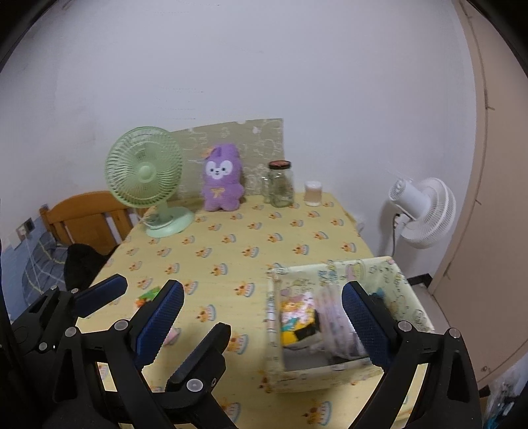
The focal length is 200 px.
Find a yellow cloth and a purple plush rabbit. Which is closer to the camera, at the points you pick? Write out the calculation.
Yellow cloth: at (231, 264), depth ≈ 44.5 cm
Purple plush rabbit: at (221, 181), depth ≈ 62.9 cm
Depths: 44.5 < 62.9
Closer to the camera: yellow cloth
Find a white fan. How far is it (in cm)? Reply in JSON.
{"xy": [425, 211], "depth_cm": 56.7}
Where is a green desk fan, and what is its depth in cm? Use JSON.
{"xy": [145, 172], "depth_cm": 42.1}
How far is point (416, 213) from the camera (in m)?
0.587
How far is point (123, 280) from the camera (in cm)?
13.9
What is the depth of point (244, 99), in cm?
58.5
